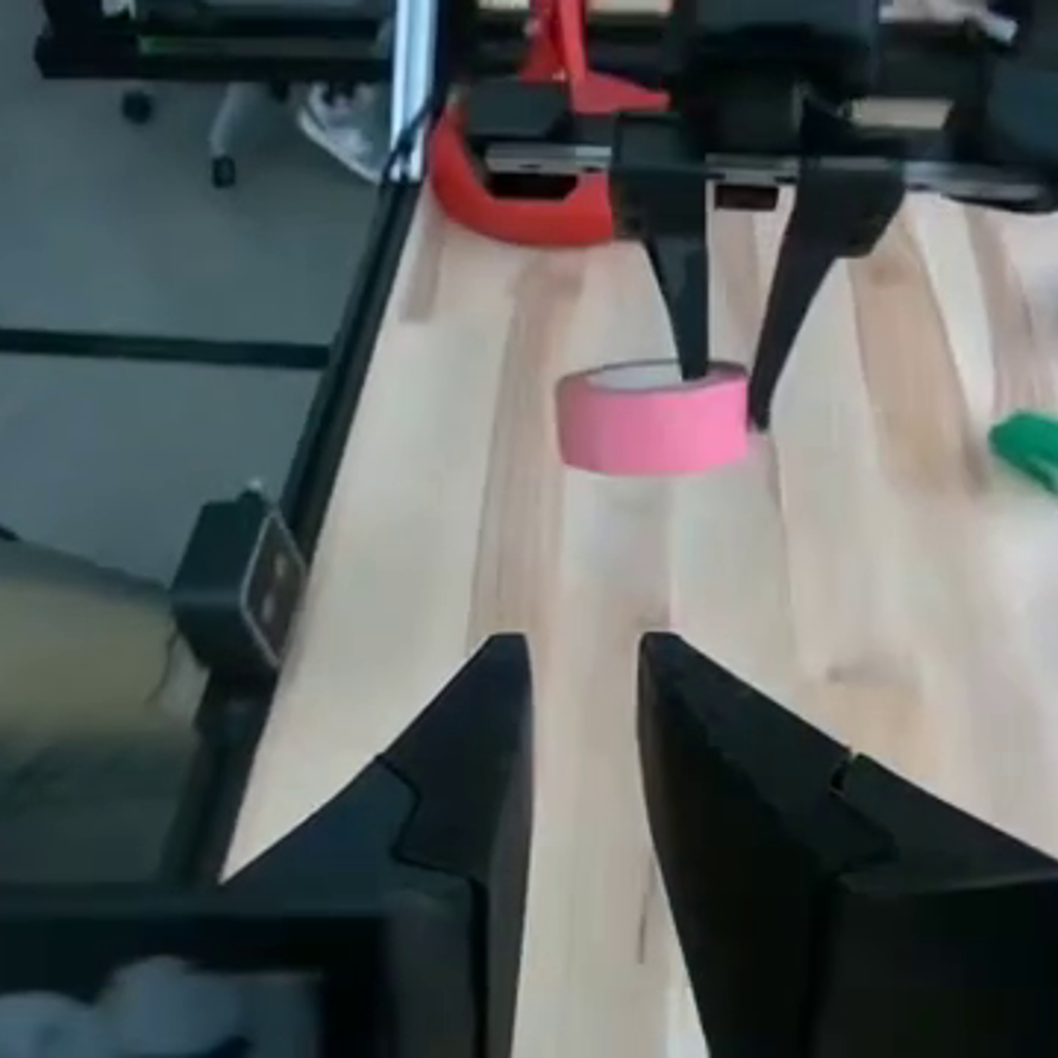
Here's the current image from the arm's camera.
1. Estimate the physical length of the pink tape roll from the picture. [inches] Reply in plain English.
It measures roughly 2.2 inches.
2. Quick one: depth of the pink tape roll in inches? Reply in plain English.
It's 10.8 inches away.
